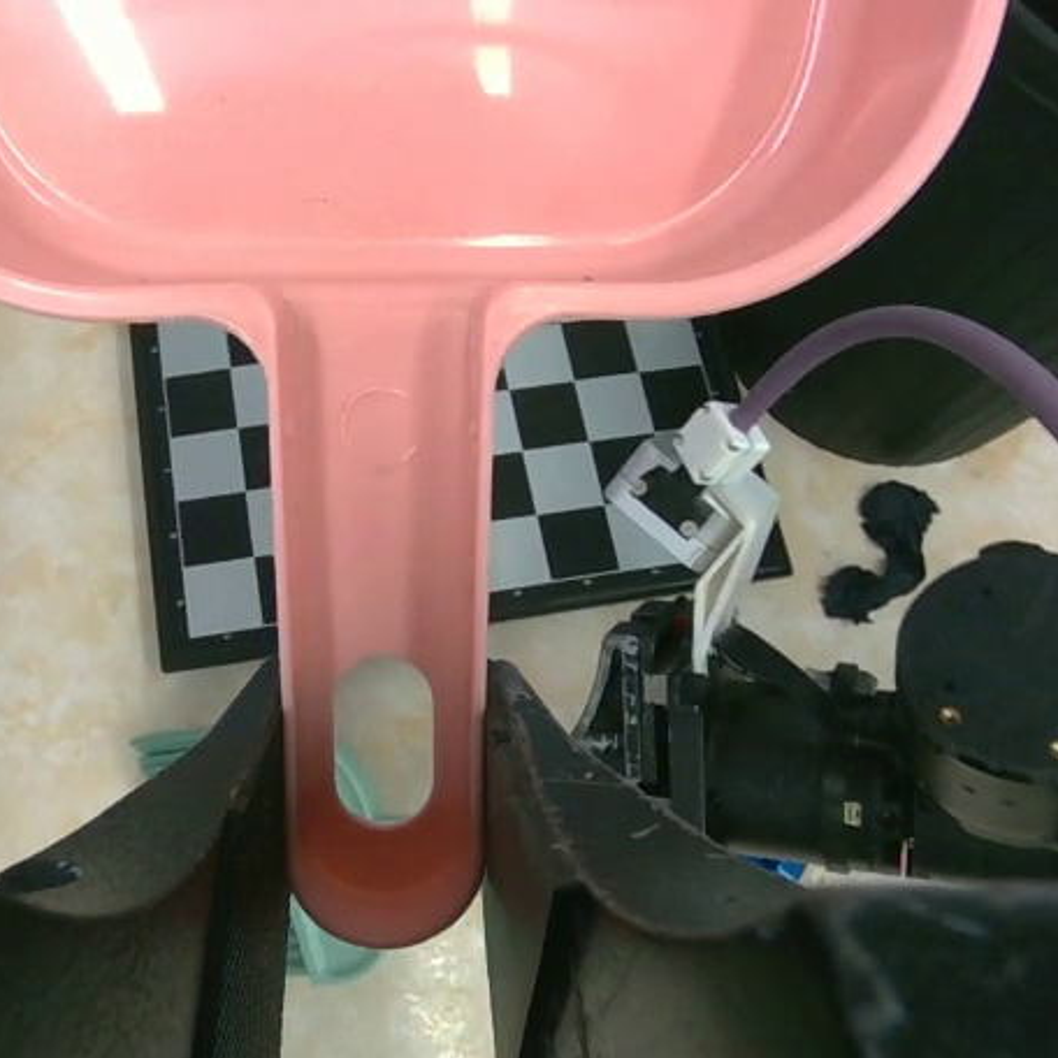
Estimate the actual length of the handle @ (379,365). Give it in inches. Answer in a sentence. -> The estimated length of the handle @ (379,365) is 3.2 inches.
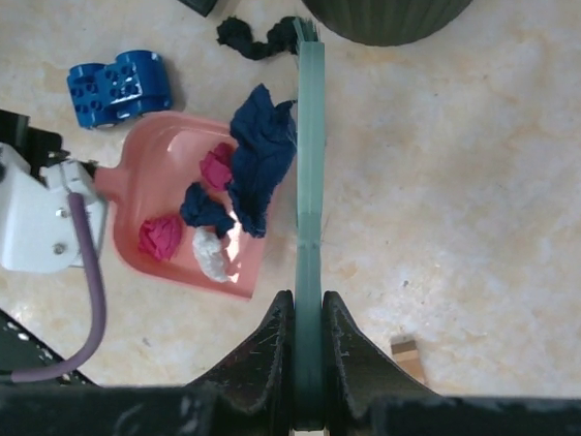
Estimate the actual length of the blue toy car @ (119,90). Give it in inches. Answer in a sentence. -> The estimated length of the blue toy car @ (119,90) is 3.8 inches.
